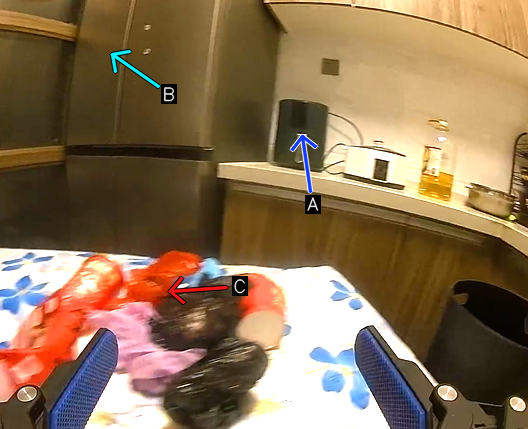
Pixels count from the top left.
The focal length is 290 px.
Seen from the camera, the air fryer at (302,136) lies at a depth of 115.4 cm.
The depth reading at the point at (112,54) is 88.4 cm.
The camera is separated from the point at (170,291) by 29.8 cm.
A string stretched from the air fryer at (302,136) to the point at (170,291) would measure 97.8 cm.
